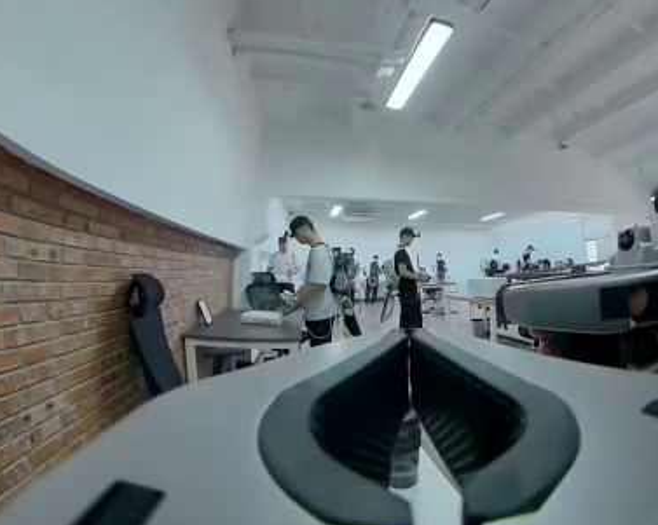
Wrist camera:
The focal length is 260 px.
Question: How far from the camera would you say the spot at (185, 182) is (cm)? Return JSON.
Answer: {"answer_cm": 146.7}

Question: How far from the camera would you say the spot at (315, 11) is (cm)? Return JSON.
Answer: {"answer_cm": 164.6}

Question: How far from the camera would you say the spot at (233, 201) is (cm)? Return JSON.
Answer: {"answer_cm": 248.4}

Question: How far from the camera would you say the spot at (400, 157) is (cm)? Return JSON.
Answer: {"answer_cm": 346.2}

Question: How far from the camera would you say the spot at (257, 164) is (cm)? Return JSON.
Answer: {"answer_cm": 331.0}

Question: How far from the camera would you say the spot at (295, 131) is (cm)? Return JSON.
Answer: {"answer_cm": 332.0}

